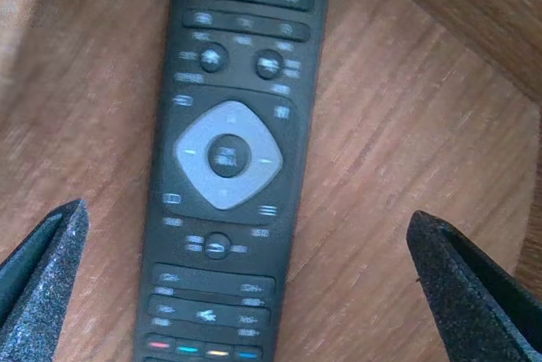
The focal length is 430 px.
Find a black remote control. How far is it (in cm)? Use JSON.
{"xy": [224, 206], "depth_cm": 14.1}
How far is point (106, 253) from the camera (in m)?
0.162
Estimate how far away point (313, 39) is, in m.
0.135
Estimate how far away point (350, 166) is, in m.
0.156
